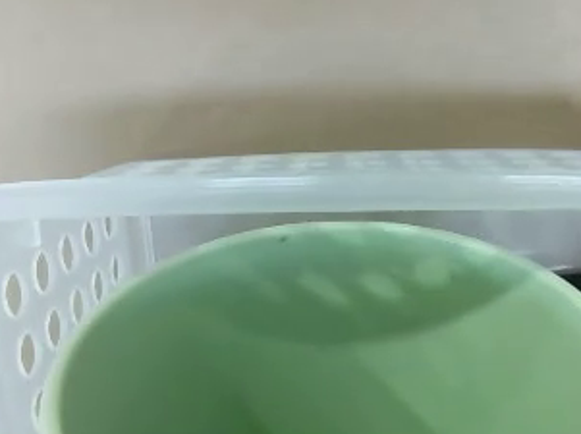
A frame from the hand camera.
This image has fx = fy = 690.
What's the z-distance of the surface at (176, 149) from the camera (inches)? 7.0 in
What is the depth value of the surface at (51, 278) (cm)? 13.2 cm
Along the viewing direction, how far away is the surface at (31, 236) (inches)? 4.9 in
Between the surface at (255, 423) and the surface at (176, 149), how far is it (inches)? 3.0 in
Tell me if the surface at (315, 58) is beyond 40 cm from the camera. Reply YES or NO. NO
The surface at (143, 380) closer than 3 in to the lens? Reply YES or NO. NO
